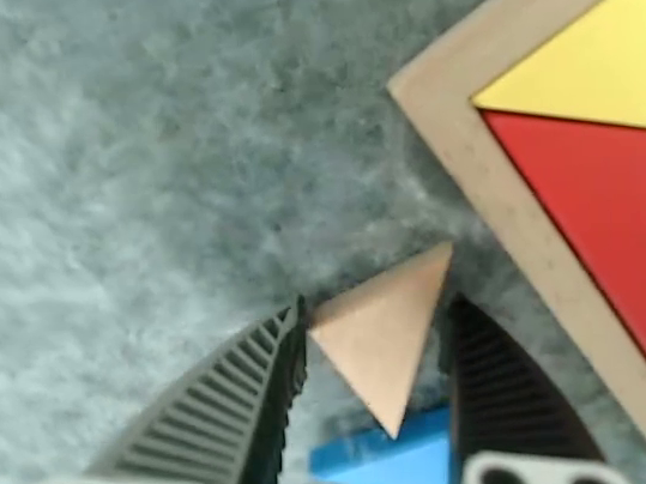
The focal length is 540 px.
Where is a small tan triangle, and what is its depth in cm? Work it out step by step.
Location: (382, 340)
Opposite edges: (317, 308), (425, 341)
Size in the image = √((425 − 317)² + (341 − 308)²) = 113 px
True size ≈ 2.2 cm
Distance = focal length × true size / size in the image = 540 × 2.2 / 113 = 10.5 cm
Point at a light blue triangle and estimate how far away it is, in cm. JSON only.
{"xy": [398, 464], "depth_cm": 11.7}
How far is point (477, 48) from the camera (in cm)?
8.1
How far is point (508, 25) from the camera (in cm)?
8.0
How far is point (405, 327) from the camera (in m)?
0.102
